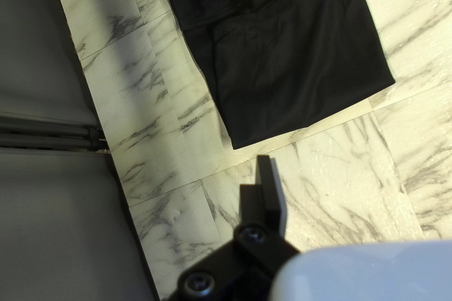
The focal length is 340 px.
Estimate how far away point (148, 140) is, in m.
0.637
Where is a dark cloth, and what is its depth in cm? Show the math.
Location: (285, 47)
Edge pixels: (202, 73), (369, 13)
Size in the image = sqrt((369 - 202)^2 + (73 - 13)^2) = 177 px
Real size ≈ 27.8 cm
Distance = focal length * real size / size in the image = 340 * 27.8 / 177 = 53.4 cm
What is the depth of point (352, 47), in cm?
51.3
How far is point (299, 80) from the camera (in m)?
0.538
